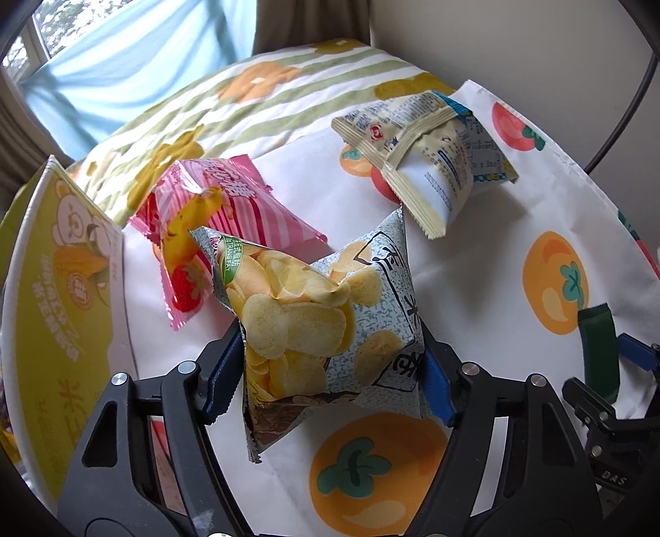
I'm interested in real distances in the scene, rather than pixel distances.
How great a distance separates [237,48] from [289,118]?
87.8cm

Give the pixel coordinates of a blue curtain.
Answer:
[123, 62]

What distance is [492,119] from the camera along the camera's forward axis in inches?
8.44

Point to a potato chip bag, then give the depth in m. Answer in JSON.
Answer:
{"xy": [313, 318], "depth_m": 0.076}

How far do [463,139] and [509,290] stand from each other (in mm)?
107

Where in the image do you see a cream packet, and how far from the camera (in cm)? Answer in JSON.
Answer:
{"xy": [428, 157], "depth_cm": 12.8}

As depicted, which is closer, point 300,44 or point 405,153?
point 405,153

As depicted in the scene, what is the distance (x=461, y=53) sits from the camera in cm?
56.1

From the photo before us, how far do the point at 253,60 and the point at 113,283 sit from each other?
99.1 cm

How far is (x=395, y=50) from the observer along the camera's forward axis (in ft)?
2.704

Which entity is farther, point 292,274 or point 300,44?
point 300,44

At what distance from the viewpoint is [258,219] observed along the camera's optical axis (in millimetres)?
135

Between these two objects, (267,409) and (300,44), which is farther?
(300,44)

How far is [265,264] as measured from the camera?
0.087m

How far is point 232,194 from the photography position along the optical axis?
5.13 inches

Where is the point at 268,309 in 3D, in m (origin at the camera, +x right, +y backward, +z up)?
(-0.019, -0.076, -0.017)

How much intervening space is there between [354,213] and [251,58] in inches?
39.80

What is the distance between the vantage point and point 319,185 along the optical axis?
201mm

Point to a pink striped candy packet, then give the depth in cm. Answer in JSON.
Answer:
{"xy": [231, 215], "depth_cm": 12.5}

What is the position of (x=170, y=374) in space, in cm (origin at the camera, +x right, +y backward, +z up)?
(-5.3, -6.5, -4.0)

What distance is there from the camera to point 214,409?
63mm
